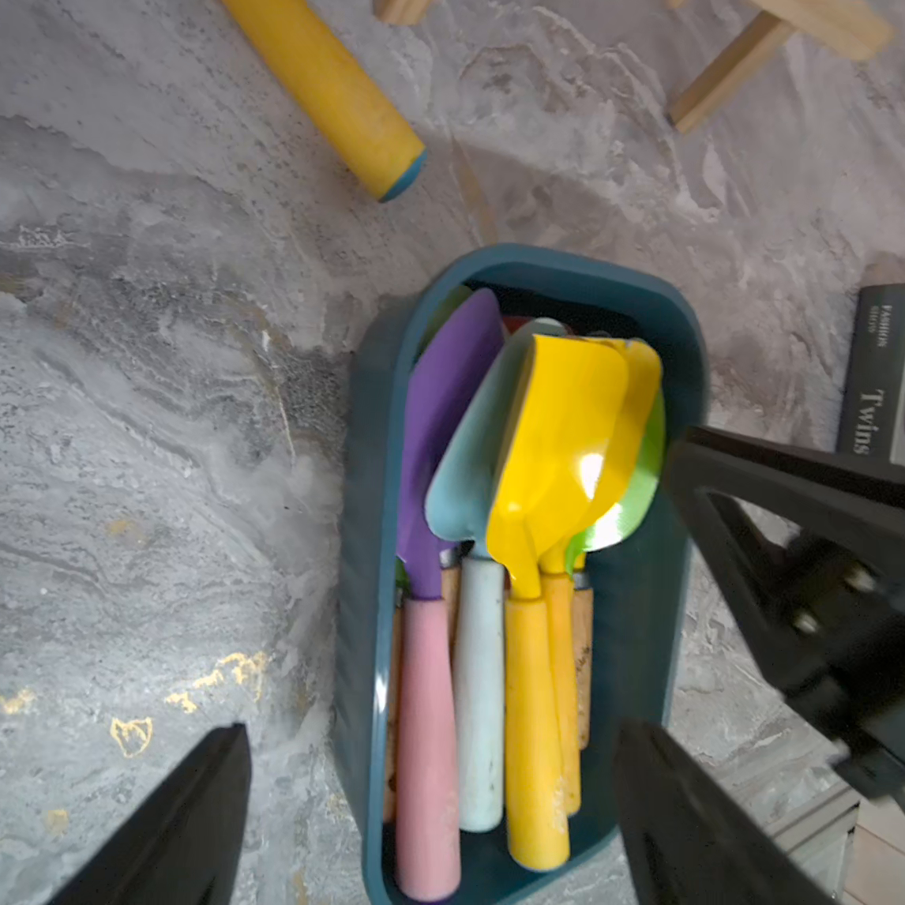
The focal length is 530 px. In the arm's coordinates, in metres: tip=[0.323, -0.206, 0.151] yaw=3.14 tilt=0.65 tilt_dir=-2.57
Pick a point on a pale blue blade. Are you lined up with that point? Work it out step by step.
Pale blue blade: at (467, 465)
Spot straight below the gripper: (248, 539)
Gap right in the image ~ 0.072 m
Gap up in the image ~ 0.027 m
Image right, in the arm's axes = (cos(yaw), sin(yaw)) = (cos(3.14), sin(3.14)) = (-1.000, 0.002)
Image up, in the arm's axes = (-sin(yaw), cos(yaw)) = (-0.002, -1.000)
Move = gap right * image right + gap up * image up = 0.072 * (-1.000, 0.002) + 0.027 * (-0.002, -1.000) = (-0.072, -0.027) m
Goal = tip + move = (0.323, -0.206) + (-0.072, -0.027) = (0.251, -0.233) m
Distance to move = sqrt((-0.072)**2 + (-0.027)**2) = 0.077 m
Lined up (within 0.02 m)? 0.077 >= 0.02, so no
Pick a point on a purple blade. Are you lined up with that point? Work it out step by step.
Purple blade: at (444, 418)
Spot straight below the gripper: (248, 539)
Gap right in the image ~ 0.065 m
Gap up in the image ~ 0.044 m
Image right, in the arm's axes = (cos(yaw), sin(yaw)) = (cos(3.14), sin(3.14)) = (-1.000, 0.002)
Image up, in the arm's axes = (-sin(yaw), cos(yaw)) = (-0.002, -1.000)
Move = gap right * image right + gap up * image up = 0.065 * (-1.000, 0.002) + 0.044 * (-0.002, -1.000) = (-0.065, -0.044) m
Goal = tip + move = (0.323, -0.206) + (-0.065, -0.044) = (0.258, -0.250) m
Distance to move = sqrt((-0.065)**2 + (-0.044)**2) = 0.078 m
Lined up (within 0.02 m)? 0.078 >= 0.02, so no
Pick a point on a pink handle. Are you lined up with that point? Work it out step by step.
Pink handle: at (426, 737)
Spot straight below the gripper: (248, 539)
Gap right in the image ~ 0.050 m
Gap up in the image ~ -0.068 m
Image right, in the arm's axes = (cos(yaw), sin(yaw)) = (cos(3.14), sin(3.14)) = (-1.000, 0.002)
Image up, in the arm's axes = (-sin(yaw), cos(yaw)) = (-0.002, -1.000)
Move = gap right * image right + gap up * image up = 0.050 * (-1.000, 0.002) + (-0.068) * (-0.002, -1.000) = (-0.050, 0.068) m
Goal = tip + move = (0.323, -0.206) + (-0.050, 0.068) = (0.273, -0.138) m
Distance to move = sqrt((-0.050)**2 + 0.068**2) = 0.084 m
Lined up (within 0.02 m)? 0.084 >= 0.02, so no
